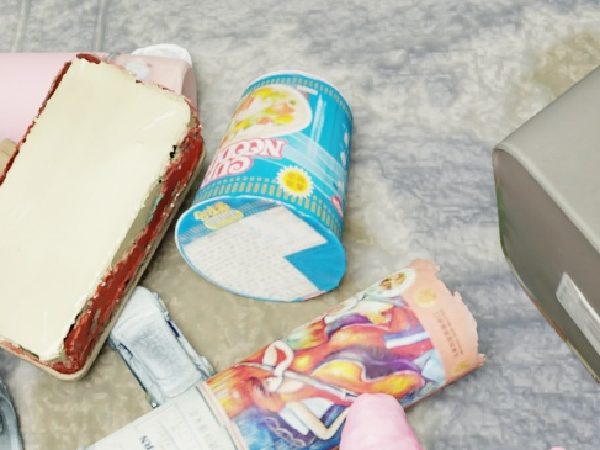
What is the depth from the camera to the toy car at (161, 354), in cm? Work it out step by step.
Edge pixels: (134, 288), (199, 382)
Real span parallel to the image plane ≈ 6.6 cm
Span in pixels = √((199 − 134)² + (382 − 288)²) = 114 px
Focal length ≈ 1130 px
Depth = focal length × real span / span in pixels = 1130 × 6.6 / 114 = 65.4 cm
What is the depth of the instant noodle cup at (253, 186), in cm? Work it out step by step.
Edge pixels: (271, 72), (271, 301)
Real span parallel to the image plane ≈ 13.4 cm
Span in pixels = 301 − 72 = 229 px
Depth = focal length × real span / span in pixels = 1130 × 13.4 / 229 = 66.1 cm
